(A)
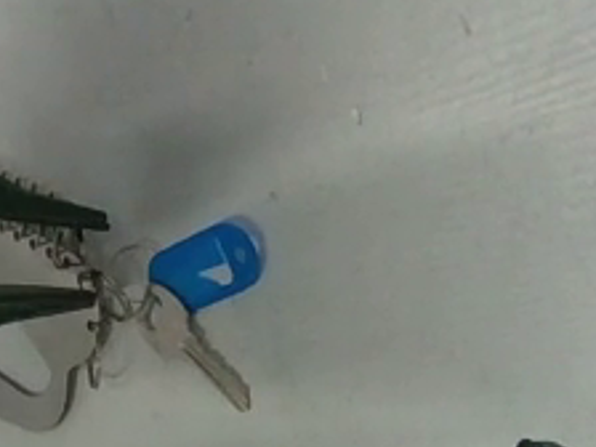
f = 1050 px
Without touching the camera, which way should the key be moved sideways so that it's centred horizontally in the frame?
right
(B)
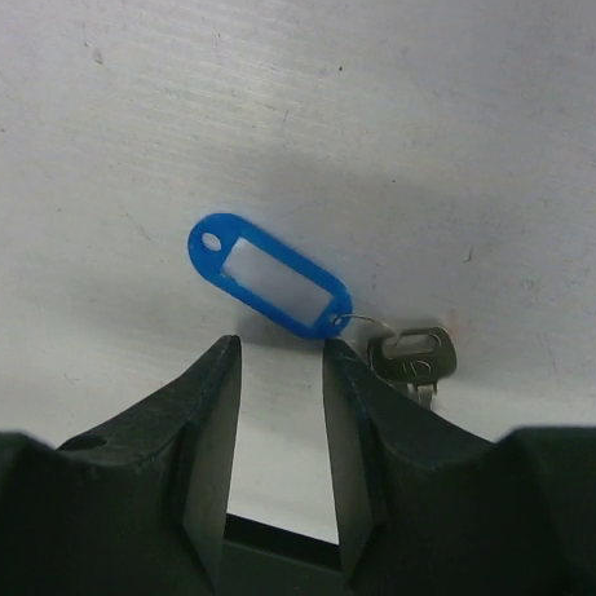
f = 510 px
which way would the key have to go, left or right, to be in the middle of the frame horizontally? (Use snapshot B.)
left
